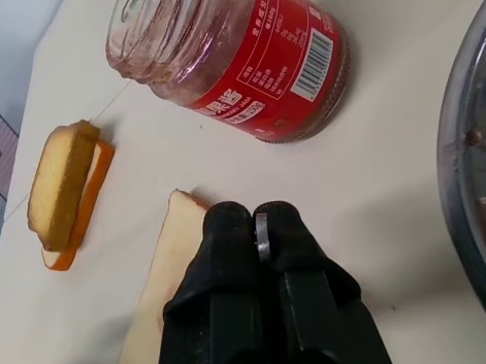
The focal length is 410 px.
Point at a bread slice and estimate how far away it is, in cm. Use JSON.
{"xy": [65, 160], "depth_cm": 35.6}
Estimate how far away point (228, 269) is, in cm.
6.6
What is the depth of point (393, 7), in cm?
15.5
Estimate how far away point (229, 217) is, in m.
0.085
